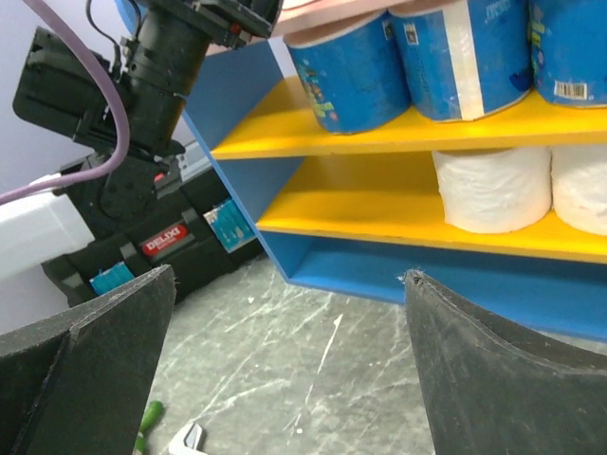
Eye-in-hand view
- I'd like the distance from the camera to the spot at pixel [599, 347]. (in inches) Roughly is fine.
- about 18 inches
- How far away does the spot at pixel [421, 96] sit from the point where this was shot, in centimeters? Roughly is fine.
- about 38 centimeters
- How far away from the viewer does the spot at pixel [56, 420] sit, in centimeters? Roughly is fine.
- about 8 centimeters
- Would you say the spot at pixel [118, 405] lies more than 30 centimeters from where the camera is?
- nope
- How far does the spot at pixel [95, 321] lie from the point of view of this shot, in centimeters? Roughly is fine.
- about 9 centimeters
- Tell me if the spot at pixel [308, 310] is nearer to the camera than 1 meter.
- yep
